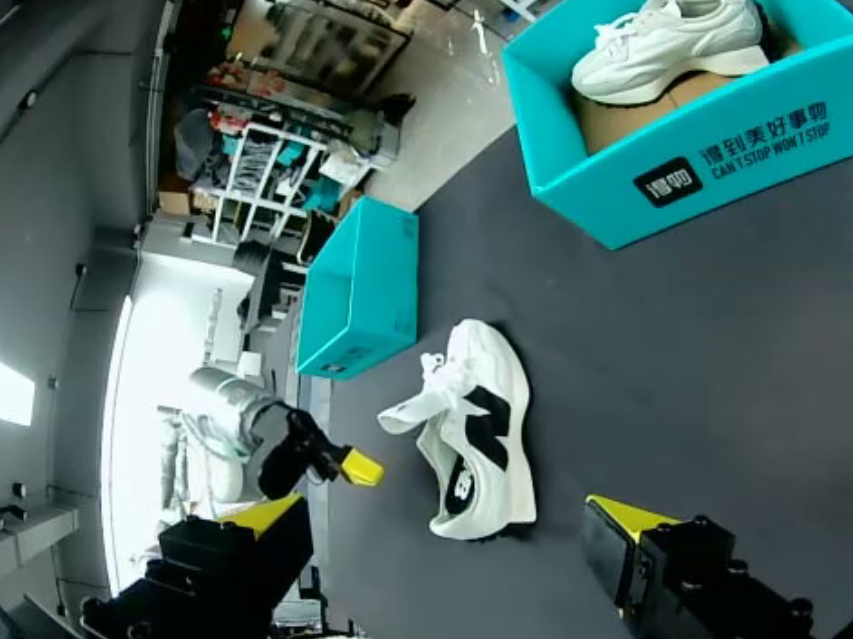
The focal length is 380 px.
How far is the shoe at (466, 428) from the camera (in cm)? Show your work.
Actual span ≈ 23.5 cm
Edge pixels: (432, 355), (512, 524)
Span in pixels = sqrt((512 - 432)^2 + (524 - 355)^2) = 187 px
Distance = focal length * actual span / span in pixels = 380 * 23.5 / 187 = 47.8 cm
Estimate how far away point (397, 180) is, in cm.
291.0
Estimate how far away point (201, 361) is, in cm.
388.4
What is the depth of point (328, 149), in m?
2.94
